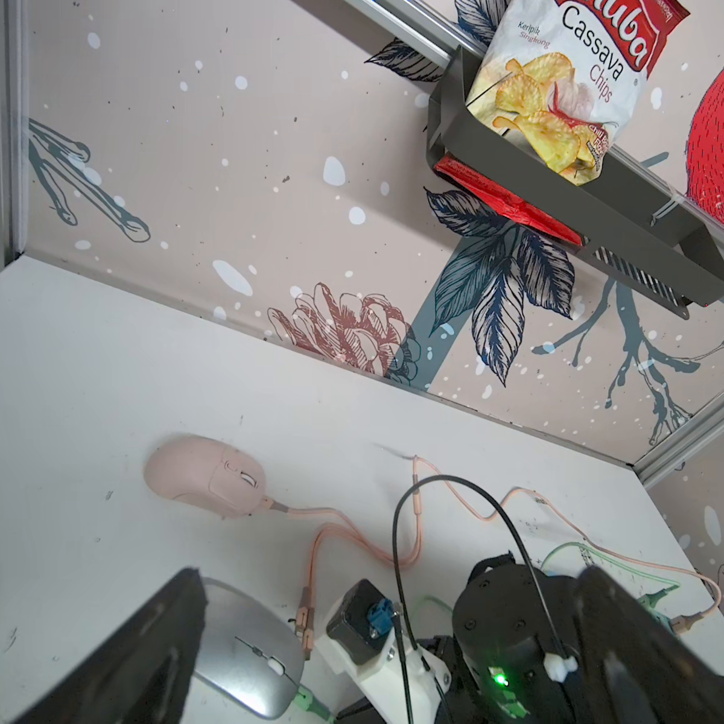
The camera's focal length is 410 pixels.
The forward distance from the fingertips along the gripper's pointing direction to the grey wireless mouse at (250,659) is 4.8 in.
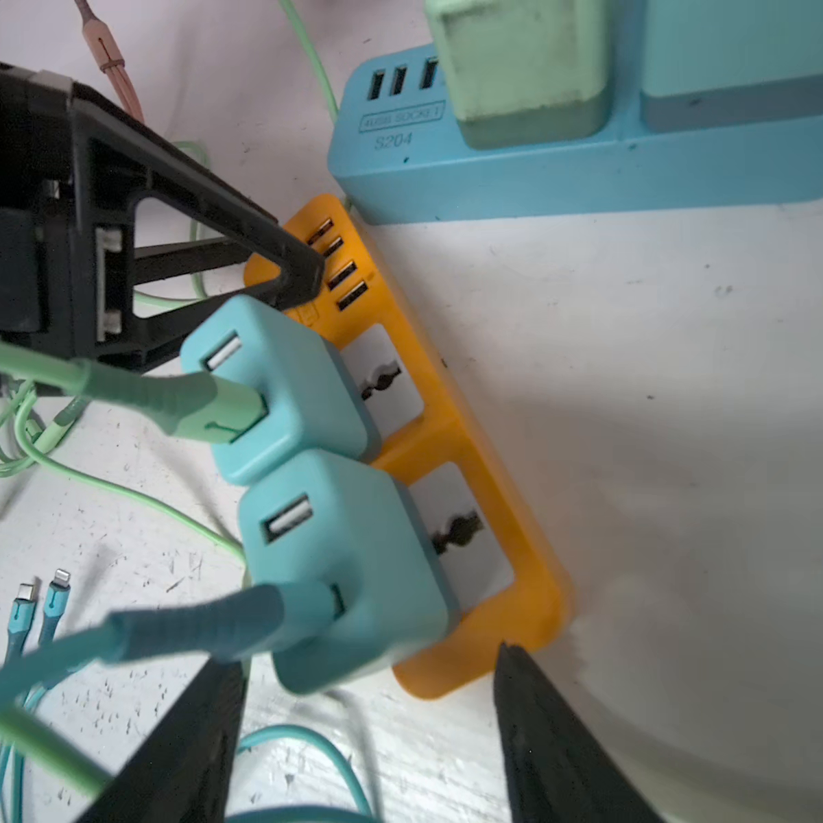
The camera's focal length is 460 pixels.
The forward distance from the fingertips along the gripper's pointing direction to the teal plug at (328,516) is 0.5 in.
